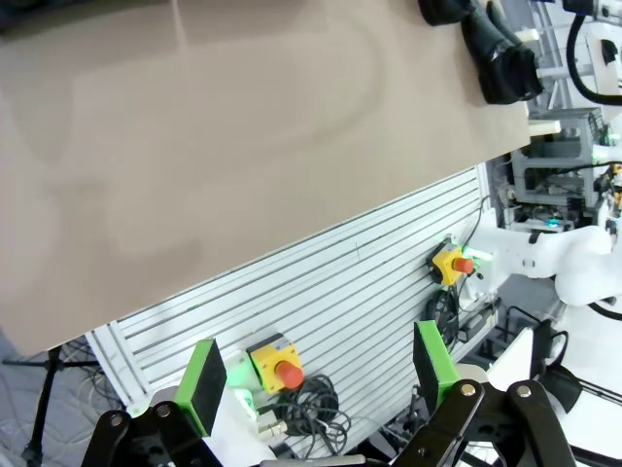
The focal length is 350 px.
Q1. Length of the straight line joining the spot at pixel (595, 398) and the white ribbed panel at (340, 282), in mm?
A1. 3217

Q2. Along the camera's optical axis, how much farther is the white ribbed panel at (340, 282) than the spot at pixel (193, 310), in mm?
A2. 156

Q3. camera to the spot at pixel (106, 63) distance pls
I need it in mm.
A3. 316

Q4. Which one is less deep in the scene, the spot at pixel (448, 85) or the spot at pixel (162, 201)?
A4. spot at pixel (162, 201)

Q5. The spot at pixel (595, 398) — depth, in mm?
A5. 2210

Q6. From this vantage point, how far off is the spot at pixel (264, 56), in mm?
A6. 419

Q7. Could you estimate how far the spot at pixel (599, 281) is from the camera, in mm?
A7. 591

